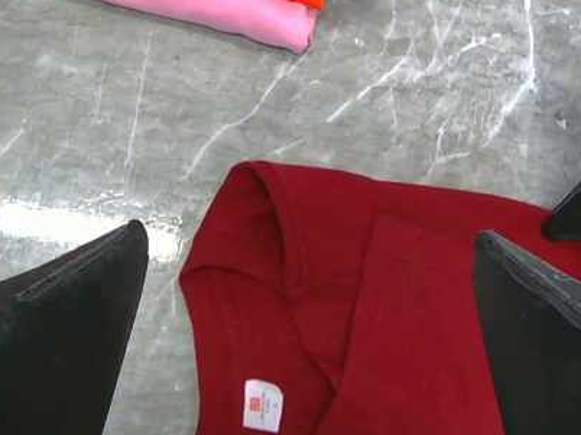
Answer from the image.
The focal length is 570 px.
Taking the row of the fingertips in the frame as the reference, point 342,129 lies above it.
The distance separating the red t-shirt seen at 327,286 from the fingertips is 20.5 centimeters.
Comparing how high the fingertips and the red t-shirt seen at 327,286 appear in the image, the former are higher.
